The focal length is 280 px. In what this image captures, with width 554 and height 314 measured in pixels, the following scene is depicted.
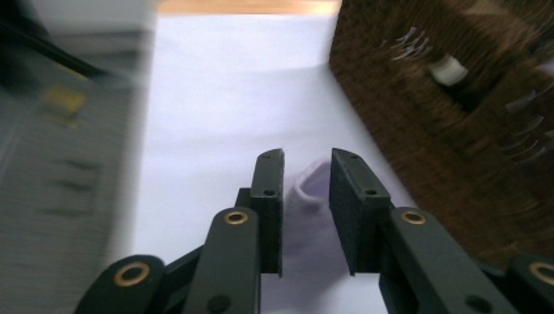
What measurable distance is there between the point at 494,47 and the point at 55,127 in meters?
1.264

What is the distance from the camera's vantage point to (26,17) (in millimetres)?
961

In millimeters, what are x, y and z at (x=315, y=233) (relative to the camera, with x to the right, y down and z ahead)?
(26, 50, 184)

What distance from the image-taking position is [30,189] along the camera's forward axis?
86.3 centimetres

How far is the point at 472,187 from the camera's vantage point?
0.159 metres

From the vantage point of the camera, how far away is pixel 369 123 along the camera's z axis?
24.5cm

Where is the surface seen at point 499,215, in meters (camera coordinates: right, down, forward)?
(0.118, 0.031, 0.147)

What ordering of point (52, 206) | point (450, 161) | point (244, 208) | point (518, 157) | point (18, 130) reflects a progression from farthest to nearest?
point (18, 130), point (52, 206), point (450, 161), point (518, 157), point (244, 208)

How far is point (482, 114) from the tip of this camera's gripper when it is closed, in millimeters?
105

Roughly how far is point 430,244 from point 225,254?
4.6cm

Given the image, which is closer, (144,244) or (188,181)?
(144,244)

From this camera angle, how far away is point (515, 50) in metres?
0.124

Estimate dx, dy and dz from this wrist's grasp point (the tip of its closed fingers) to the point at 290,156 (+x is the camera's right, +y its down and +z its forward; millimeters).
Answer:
(1, -7, 118)

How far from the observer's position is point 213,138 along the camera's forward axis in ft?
0.773

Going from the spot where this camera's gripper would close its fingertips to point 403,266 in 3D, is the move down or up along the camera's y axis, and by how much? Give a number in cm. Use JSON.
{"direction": "down", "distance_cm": 1.8}

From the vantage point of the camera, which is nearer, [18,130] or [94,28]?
[18,130]

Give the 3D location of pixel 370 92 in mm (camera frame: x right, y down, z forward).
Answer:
(80, -54, 237)

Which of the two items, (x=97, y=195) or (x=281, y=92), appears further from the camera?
(x=97, y=195)

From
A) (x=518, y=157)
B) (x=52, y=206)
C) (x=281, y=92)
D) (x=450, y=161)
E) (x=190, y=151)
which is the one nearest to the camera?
(x=518, y=157)

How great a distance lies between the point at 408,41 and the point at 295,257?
0.160 meters

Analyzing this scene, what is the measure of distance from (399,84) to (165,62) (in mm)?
227

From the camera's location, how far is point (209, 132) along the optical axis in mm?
239

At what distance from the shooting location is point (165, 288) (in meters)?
0.061

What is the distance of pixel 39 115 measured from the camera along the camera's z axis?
3.427ft

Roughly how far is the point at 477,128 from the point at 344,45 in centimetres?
15.5

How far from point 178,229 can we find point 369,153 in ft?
0.524

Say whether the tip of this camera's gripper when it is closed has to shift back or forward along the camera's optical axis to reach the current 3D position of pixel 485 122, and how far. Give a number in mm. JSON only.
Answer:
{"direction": "forward", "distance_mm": 32}
